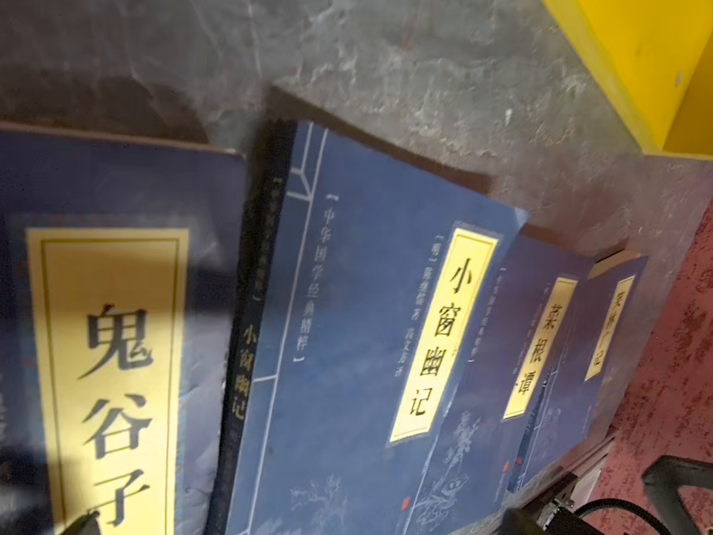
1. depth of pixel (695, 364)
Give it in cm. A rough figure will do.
approximately 67 centimetres
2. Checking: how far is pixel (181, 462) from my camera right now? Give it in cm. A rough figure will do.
approximately 11 centimetres
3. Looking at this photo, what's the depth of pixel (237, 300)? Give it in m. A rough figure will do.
approximately 0.12 metres
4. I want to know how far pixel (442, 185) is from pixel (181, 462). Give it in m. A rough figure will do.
approximately 0.12 metres
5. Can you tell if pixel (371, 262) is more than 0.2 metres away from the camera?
no
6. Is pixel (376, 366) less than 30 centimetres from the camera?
yes
